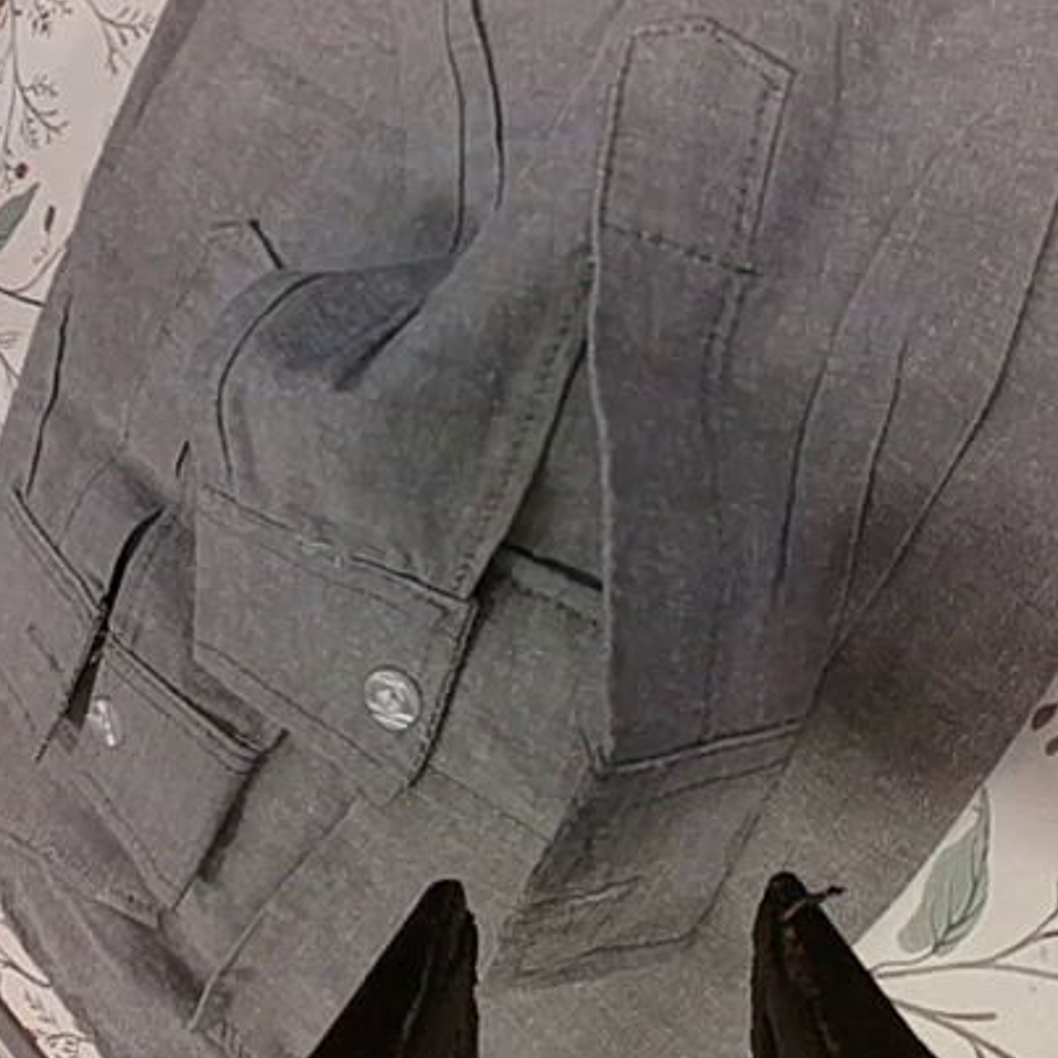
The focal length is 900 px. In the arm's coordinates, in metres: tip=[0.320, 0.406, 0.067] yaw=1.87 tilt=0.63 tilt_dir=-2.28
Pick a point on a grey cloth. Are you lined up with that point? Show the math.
Grey cloth: at (657, 284)
Spot straight below the gripper: (680, 842)
Error right in the picture ≈ 0.000 m
Error up in the picture ≈ 0.076 m
Picture right, in the arm's axes = (cos(yaw), sin(yaw)) = (cos(1.87), sin(1.87)) = (-0.295, 0.956)
Picture up, in the arm's axes = (-sin(yaw), cos(yaw)) = (-0.956, -0.295)
Move = error right × picture right + error up × picture up = 0.000 × (-0.295, 0.956) + 0.076 × (-0.956, -0.295) = (-0.073, -0.022) m
New position = tip + move = (0.320, 0.406) + (-0.073, -0.022) = (0.247, 0.384) m
Distance to move = √((-0.073)² + (-0.022)²) = 0.076 m
Lined up (within 0.02 m)? 0.076 ≥ 0.02, so no
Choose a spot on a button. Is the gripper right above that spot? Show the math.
Button: at (389, 691)
Spot straight below the gripper: (680, 842)
Error right in the picture ≈ -0.058 m
Error up in the picture ≈ 0.016 m
Picture right, in the arm's axes = (cos(yaw), sin(yaw)) = (cos(1.87), sin(1.87)) = (-0.295, 0.956)
Picture up, in the arm's axes = (-sin(yaw), cos(yaw)) = (-0.956, -0.295)
Move = error right × picture right + error up × picture up = -0.058 × (-0.295, 0.956) + 0.016 × (-0.956, -0.295) = (0.002, -0.060) m
New position = tip + move = (0.320, 0.406) + (0.002, -0.060) = (0.322, 0.346) m
Distance to move = √(0.002² + (-0.060)²) = 0.060 m
Lined up (within 0.02 m)? 0.060 ≥ 0.02, so no
